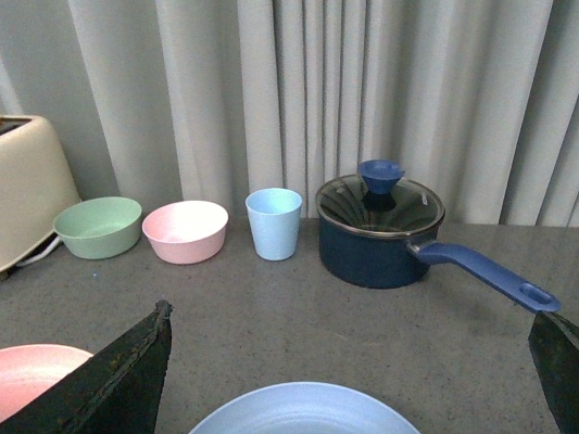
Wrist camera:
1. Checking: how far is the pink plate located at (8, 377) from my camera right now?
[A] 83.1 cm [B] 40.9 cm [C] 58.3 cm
B
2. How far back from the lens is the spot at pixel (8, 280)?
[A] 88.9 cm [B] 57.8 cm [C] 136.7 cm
B
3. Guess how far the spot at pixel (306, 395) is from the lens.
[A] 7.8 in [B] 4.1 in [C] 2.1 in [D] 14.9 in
D
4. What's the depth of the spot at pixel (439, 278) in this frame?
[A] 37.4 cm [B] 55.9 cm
B
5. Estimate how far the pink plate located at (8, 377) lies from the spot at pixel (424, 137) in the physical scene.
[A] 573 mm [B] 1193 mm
A
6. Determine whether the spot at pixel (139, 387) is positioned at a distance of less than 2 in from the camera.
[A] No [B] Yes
A
